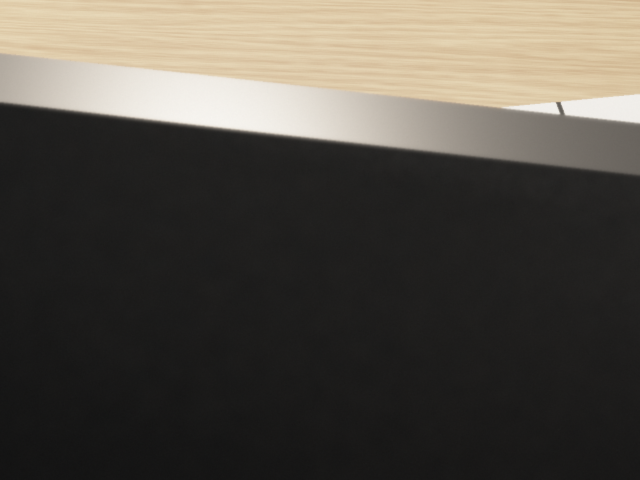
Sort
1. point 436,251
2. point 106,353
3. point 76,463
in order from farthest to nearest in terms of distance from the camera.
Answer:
point 76,463 → point 106,353 → point 436,251

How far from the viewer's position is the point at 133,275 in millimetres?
158

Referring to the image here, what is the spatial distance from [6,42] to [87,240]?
0.267m

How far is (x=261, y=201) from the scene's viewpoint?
140 millimetres

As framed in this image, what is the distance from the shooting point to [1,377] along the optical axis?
7.48 inches

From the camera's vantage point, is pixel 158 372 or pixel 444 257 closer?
pixel 444 257

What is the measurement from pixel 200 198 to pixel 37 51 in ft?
0.900

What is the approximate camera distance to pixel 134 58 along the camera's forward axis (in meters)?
0.391

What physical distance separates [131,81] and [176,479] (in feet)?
0.328

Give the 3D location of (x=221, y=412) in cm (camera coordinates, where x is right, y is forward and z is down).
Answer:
(-1.7, 18.6, 3.0)

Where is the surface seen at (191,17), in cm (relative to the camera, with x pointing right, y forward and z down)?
(-4.8, 40.5, -8.3)

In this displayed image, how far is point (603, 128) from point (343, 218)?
0.034m

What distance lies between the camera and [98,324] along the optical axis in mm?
171

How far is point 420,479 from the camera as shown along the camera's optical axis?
0.193 meters

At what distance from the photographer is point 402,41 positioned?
395 millimetres

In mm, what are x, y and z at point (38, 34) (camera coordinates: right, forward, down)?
(-104, 400, -76)

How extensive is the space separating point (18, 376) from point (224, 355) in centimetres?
4.2

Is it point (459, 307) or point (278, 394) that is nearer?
point (459, 307)

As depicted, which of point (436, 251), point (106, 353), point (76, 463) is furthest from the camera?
point (76, 463)

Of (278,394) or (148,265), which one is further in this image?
(278,394)

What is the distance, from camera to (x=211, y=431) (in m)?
0.192

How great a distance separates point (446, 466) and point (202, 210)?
7.2cm

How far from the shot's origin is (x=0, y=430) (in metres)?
0.207
